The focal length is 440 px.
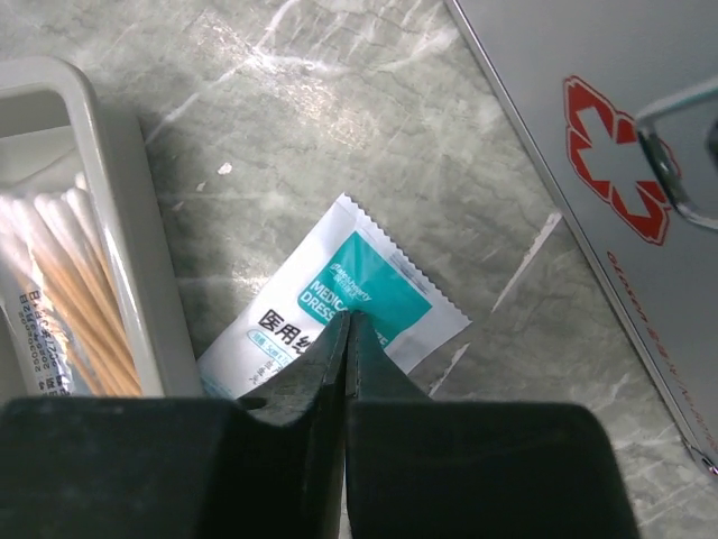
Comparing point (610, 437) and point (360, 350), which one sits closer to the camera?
point (360, 350)

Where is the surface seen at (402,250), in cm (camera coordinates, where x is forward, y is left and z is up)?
(14.7, -1.2, 0.5)

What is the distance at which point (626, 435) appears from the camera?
0.514 feet

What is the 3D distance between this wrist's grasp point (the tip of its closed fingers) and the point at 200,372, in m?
0.057

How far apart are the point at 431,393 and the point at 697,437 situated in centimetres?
8.7

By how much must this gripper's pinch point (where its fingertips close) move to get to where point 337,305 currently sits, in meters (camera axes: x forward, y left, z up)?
(-0.001, 0.005, 0.005)

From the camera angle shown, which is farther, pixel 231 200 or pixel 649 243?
pixel 231 200

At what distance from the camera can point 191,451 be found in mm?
31

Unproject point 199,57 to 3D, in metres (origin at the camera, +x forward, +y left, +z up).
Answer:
(0.138, 0.053, 0.066)

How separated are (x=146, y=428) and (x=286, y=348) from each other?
11.9cm

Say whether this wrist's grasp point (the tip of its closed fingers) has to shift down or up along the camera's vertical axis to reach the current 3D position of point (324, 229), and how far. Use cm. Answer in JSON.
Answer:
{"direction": "up", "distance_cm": 3.1}

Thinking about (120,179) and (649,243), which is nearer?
(649,243)

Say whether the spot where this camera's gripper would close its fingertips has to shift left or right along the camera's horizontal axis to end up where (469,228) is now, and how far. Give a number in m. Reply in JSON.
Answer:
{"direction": "right", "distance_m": 0.039}

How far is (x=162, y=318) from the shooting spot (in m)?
0.135

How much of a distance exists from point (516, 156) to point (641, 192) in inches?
2.16

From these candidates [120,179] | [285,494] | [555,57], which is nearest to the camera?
[285,494]

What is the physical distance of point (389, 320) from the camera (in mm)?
150

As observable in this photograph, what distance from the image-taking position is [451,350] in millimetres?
153

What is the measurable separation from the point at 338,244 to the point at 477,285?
4.9 centimetres

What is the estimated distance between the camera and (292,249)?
0.146 meters

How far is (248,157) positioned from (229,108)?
0.054 feet

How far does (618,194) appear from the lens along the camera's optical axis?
0.328ft

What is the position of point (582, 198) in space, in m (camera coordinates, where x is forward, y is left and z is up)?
(0.121, -0.059, 0.019)

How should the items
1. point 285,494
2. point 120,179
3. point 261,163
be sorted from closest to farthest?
point 285,494, point 120,179, point 261,163

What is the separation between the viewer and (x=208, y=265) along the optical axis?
0.150 m

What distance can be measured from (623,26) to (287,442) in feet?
0.246

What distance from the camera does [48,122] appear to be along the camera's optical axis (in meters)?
0.135
